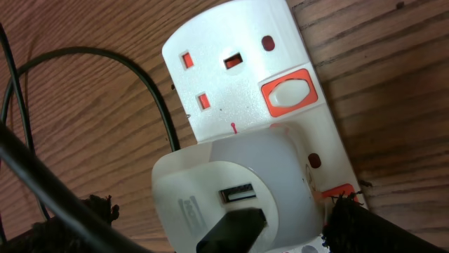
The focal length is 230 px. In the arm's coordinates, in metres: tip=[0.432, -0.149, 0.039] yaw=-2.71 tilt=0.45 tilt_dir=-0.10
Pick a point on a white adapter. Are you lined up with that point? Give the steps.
White adapter: pixel (231, 176)
Going straight down, the gripper lands at: (222, 209)
Offset right in the image ~ 0.008 m
Offset up in the image ~ 0.020 m
Image right, in the arm's axes = (cos(yaw), sin(yaw)) = (cos(-2.71), sin(-2.71)) = (-0.908, -0.418)
Image up, in the arm's axes = (-sin(yaw), cos(yaw)) = (0.418, -0.908)
Move = offset right * image right + offset up * image up = 0.008 * (-0.908, -0.418) + 0.020 * (0.418, -0.908) = (0.001, -0.022) m
Target = tip + move = (0.432, -0.149) + (0.001, -0.022) = (0.433, -0.171) m
Distance to move = sqrt(0.001**2 + (-0.022)**2) = 0.022 m
Lined up (within 0.02 m)? 0.022 >= 0.02, so no
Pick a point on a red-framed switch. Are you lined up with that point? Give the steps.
Red-framed switch: pixel (287, 95)
Going straight down, the gripper lands at: (222, 209)
Offset right in the image ~ 0.020 m
Offset up in the image ~ 0.046 m
Image right, in the arm's axes = (cos(yaw), sin(yaw)) = (cos(-2.71), sin(-2.71)) = (-0.908, -0.418)
Image up, in the arm's axes = (-sin(yaw), cos(yaw)) = (0.418, -0.908)
Move = offset right * image right + offset up * image up = 0.020 * (-0.908, -0.418) + 0.046 * (0.418, -0.908) = (0.001, -0.050) m
Target = tip + move = (0.432, -0.149) + (0.001, -0.050) = (0.433, -0.199) m
Distance to move = sqrt(0.001**2 + (-0.050)**2) = 0.050 m
Lined up (within 0.02 m)? 0.050 >= 0.02, so no
